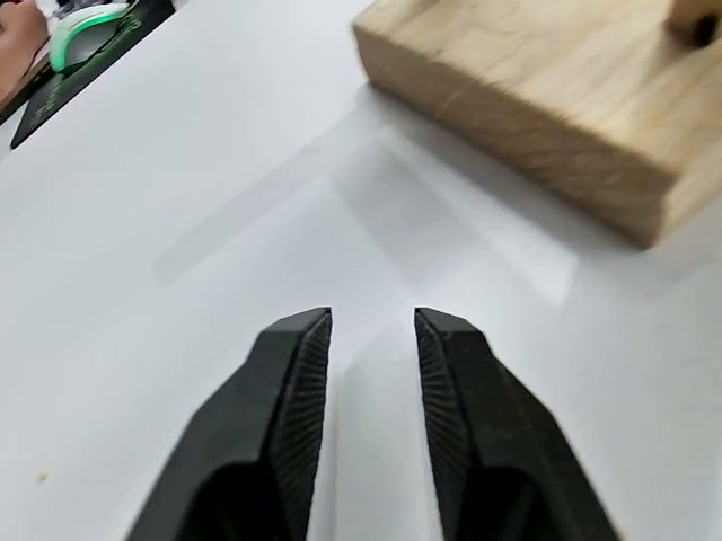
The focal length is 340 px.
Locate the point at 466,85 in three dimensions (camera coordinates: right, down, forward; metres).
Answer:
(0.031, -0.066, 0.107)

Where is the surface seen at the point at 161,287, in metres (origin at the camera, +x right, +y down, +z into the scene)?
(-0.091, -0.003, 0.151)

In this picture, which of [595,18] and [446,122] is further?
[446,122]

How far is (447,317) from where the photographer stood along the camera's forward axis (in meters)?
0.086

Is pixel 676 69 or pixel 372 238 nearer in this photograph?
pixel 676 69

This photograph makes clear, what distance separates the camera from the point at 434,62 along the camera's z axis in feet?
0.372

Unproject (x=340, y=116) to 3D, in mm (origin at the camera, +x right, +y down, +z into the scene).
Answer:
(-14, -85, 163)

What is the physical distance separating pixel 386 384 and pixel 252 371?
42 millimetres

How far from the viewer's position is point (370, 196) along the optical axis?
13.2 cm

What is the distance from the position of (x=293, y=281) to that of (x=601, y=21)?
120mm

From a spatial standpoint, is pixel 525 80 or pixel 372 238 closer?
pixel 525 80

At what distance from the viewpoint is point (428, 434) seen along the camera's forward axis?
0.275 feet

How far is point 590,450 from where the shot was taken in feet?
0.235

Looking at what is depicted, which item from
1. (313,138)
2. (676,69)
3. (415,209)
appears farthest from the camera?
(313,138)

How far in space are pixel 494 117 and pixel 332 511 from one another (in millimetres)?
121

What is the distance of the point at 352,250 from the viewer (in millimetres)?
123

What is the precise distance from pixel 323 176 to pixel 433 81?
0.056 metres

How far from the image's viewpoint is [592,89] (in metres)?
0.084

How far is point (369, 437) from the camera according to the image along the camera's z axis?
0.296 ft

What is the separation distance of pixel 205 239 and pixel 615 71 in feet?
0.512

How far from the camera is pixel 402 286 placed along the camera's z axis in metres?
0.110

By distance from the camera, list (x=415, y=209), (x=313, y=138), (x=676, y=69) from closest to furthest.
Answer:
(x=676, y=69)
(x=415, y=209)
(x=313, y=138)

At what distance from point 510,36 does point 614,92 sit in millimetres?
41
